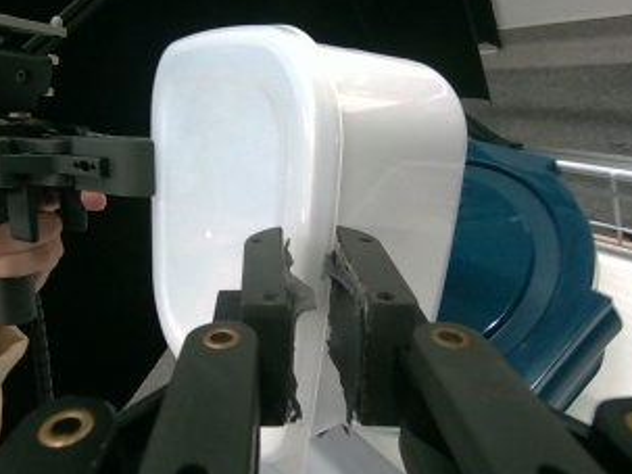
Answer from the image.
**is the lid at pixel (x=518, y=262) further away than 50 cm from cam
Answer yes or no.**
no

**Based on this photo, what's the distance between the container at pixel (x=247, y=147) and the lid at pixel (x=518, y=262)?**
12.1 cm

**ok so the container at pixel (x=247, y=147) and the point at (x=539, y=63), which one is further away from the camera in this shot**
the point at (x=539, y=63)

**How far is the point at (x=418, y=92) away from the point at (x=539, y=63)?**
181.9 cm

